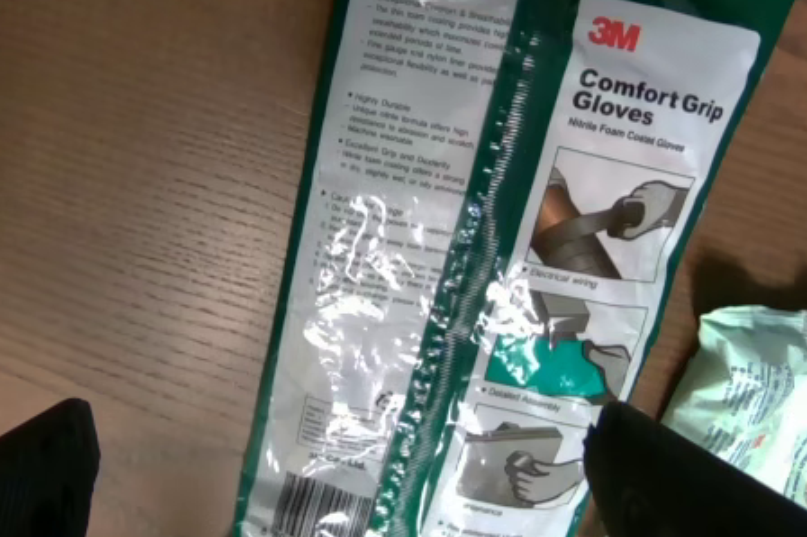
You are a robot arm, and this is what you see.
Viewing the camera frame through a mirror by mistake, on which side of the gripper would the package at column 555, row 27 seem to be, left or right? left
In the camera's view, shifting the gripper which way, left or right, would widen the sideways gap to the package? left
